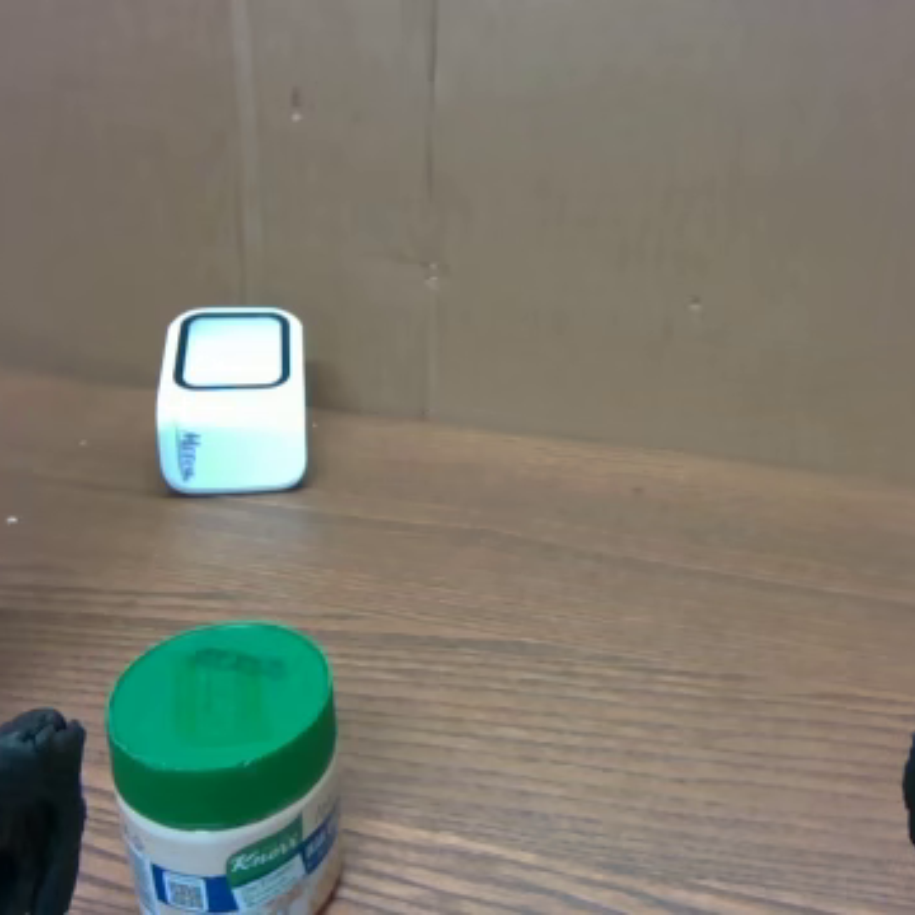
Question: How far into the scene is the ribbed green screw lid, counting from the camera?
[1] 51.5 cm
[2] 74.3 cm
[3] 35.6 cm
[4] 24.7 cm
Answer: 4

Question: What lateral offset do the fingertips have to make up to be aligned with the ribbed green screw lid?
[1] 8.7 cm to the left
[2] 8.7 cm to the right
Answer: 1

